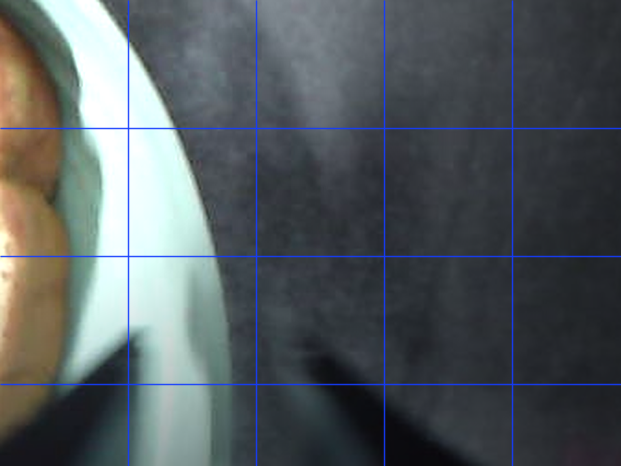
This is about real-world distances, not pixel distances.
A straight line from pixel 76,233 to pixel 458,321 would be seven centimetres long.
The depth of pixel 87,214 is fifteen centimetres.
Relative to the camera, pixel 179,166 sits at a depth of fourteen centimetres.
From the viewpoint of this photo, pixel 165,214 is fifteen centimetres away.
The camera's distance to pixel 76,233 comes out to fifteen centimetres.
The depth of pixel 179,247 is fourteen centimetres.
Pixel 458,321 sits fourteen centimetres from the camera.
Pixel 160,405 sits fifteen centimetres from the camera.
